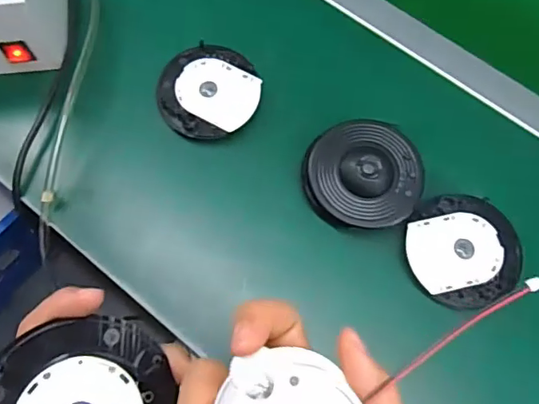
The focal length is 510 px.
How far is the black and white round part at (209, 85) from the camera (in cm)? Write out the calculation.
Edge pixels: (155, 91), (262, 91)
Real size ≈ 10.1 cm
Size in the image = 262 − 155 = 107 px
Depth = focal length × real size ÷ size in the image = 510 × 10.1 ÷ 107 = 48.1 cm
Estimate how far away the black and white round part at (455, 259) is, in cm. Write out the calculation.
Edge pixels: (403, 252), (522, 252)
Real size ≈ 10.0 cm
Size in the image = 522 − 403 = 119 px
Depth = focal length × real size ÷ size in the image = 510 × 10.0 ÷ 119 = 42.9 cm
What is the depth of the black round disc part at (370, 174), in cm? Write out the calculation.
Edge pixels: (301, 174), (425, 174)
Real size ≈ 10.6 cm
Size in the image = 425 − 301 = 124 px
Depth = focal length × real size ÷ size in the image = 510 × 10.6 ÷ 124 = 43.6 cm
